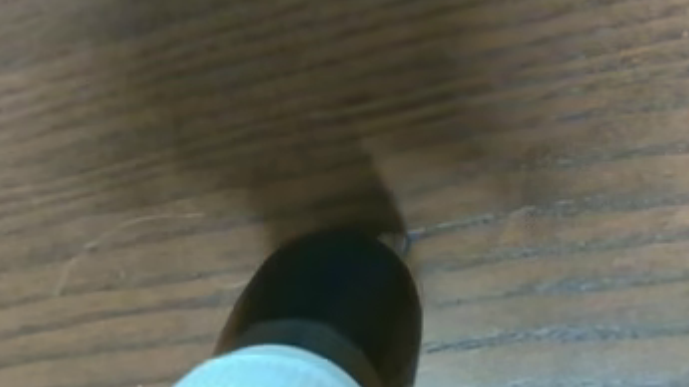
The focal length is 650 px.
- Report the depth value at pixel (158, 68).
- 6.9 in
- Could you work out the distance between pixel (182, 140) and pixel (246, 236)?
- 1.2 in
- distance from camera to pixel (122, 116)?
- 7.0 in
